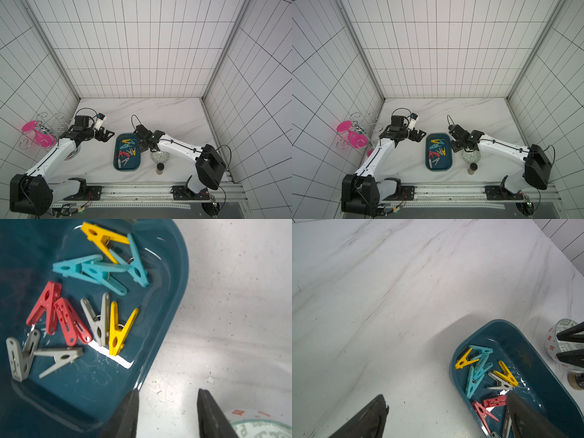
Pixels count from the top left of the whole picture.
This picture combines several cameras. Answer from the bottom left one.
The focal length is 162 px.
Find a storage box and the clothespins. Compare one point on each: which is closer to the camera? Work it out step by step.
Storage box: pixel (18, 226), depth ≈ 14.4 cm
Clothespins: pixel (70, 318), depth ≈ 17.9 cm
Comparison: 14.4 < 17.9
Closer: storage box
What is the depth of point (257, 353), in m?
0.18
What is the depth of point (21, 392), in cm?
18.5
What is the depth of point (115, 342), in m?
0.18
